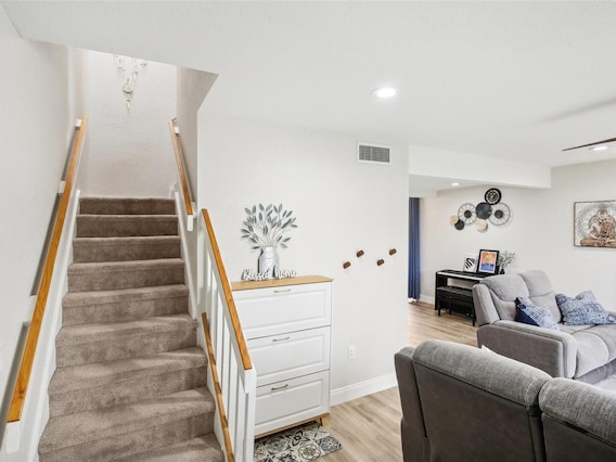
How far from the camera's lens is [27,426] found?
64.8 inches

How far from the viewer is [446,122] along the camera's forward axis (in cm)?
280

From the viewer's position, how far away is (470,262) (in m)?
6.29

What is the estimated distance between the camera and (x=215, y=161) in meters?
2.62

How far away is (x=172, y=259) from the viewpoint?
3.05 metres

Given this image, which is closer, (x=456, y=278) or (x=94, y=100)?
(x=94, y=100)

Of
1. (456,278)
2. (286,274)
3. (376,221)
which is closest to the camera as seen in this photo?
(286,274)

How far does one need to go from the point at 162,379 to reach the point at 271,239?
4.22ft

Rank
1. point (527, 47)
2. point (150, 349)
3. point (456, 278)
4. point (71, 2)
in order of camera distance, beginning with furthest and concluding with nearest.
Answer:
point (456, 278) → point (150, 349) → point (527, 47) → point (71, 2)

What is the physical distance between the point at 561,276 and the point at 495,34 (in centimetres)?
483

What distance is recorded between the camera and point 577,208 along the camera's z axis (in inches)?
193

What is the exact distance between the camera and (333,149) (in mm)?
3164

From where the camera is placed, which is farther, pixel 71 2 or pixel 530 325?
pixel 530 325

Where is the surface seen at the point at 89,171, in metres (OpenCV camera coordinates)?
(-2.67, -0.72, 4.14)

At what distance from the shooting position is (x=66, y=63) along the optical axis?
9.10 ft

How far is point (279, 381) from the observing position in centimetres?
260

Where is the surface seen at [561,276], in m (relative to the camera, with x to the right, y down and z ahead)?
(3.65, 0.65, 5.09)

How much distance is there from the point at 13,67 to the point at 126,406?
1944mm

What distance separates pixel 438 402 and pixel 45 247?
244 cm

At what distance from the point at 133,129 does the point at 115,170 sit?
59cm

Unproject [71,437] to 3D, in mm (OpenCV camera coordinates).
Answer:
(-1307, 1138, 1862)

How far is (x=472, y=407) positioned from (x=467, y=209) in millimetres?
5478

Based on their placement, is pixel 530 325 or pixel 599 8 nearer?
pixel 599 8
